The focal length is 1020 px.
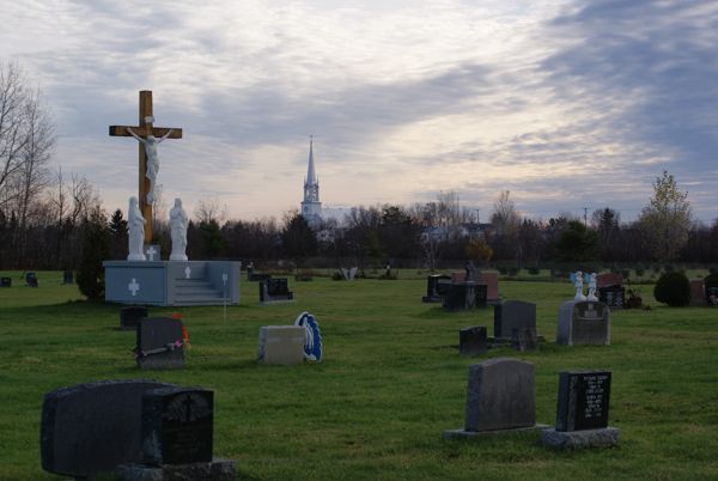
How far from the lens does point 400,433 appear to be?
11.4 m

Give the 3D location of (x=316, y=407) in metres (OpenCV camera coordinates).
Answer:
(-0.56, 2.21, 13.47)

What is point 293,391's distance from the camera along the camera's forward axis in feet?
49.4

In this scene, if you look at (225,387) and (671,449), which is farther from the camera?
(225,387)

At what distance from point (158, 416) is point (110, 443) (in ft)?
2.95

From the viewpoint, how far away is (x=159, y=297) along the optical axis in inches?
1383

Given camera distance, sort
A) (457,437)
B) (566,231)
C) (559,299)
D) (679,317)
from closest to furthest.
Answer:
1. (457,437)
2. (679,317)
3. (559,299)
4. (566,231)

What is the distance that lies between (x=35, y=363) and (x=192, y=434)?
11538 millimetres

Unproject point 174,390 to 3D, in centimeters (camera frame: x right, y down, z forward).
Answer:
(-146, 119, 805)

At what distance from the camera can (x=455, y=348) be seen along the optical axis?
21094 millimetres

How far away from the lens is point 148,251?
38062 mm

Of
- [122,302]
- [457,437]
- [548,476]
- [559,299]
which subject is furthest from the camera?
[559,299]

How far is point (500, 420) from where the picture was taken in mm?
10664

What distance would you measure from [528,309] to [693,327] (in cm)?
668

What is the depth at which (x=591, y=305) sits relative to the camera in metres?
22.2

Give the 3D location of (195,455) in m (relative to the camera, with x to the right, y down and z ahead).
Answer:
(-1.32, 1.73, 8.21)

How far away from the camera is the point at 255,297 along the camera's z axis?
44.9 metres

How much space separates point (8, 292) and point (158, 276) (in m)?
17.0

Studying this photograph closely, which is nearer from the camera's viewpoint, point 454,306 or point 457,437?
point 457,437

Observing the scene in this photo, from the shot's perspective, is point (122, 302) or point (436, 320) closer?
point (436, 320)

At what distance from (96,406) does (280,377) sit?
27.8 ft

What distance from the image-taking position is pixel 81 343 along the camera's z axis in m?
22.3

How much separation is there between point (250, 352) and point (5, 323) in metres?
11.8
